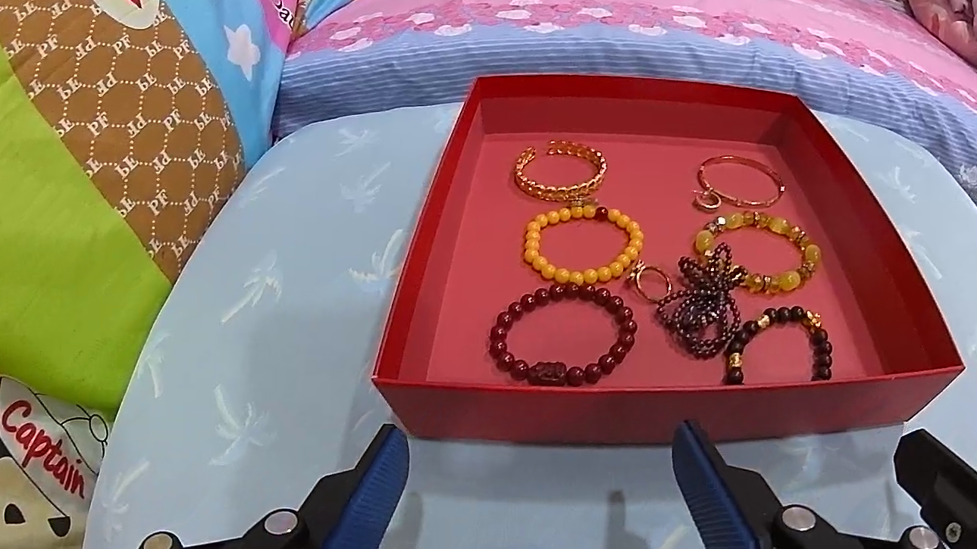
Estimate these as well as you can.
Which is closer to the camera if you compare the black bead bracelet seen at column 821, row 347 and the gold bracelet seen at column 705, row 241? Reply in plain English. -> The black bead bracelet seen at column 821, row 347 and the gold bracelet seen at column 705, row 241 differ in depth, and the closer of them is the black bead bracelet.
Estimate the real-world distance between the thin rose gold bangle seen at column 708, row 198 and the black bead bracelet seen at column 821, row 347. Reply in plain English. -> The direct distance between the thin rose gold bangle seen at column 708, row 198 and the black bead bracelet seen at column 821, row 347 works out to 123 millimetres.
